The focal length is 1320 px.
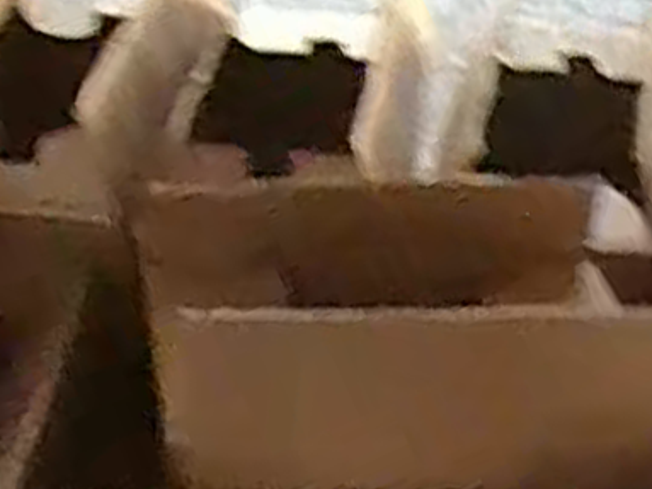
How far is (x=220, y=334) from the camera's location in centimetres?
54.5

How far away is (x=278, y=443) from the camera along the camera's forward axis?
55.9cm

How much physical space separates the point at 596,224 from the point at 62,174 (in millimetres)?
284

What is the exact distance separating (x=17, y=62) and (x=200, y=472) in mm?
342

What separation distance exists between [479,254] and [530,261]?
26 millimetres

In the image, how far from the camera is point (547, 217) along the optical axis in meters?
0.64

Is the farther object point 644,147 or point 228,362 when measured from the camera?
point 644,147

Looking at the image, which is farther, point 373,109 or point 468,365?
point 373,109

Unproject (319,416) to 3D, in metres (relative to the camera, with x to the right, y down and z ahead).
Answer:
(-0.003, 0.072, 0.552)

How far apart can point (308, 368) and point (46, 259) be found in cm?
23.8

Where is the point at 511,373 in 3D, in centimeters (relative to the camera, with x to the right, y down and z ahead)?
(7.9, 5.5, 55.7)

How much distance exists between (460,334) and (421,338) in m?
0.02

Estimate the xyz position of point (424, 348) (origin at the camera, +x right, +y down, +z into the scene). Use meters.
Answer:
(0.041, 0.043, 0.547)

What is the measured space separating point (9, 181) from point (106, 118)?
0.06 m

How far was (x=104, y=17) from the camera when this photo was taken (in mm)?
831

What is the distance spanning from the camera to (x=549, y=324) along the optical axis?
55.7 centimetres

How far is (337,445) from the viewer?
56.1 centimetres

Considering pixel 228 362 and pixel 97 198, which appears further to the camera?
pixel 97 198

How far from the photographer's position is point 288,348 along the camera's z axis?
541mm

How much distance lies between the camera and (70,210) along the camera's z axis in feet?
2.35

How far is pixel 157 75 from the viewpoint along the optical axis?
714mm
